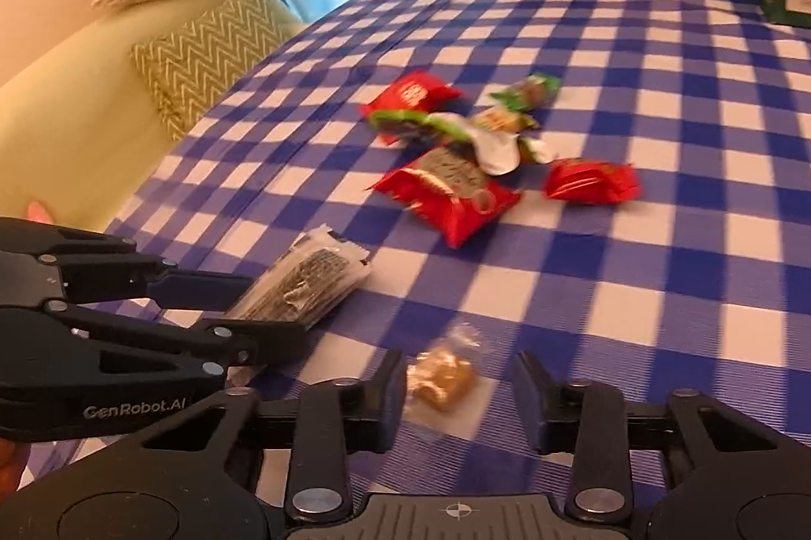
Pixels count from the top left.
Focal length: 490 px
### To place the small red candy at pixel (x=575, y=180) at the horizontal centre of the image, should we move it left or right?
left

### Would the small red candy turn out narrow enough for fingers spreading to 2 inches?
yes

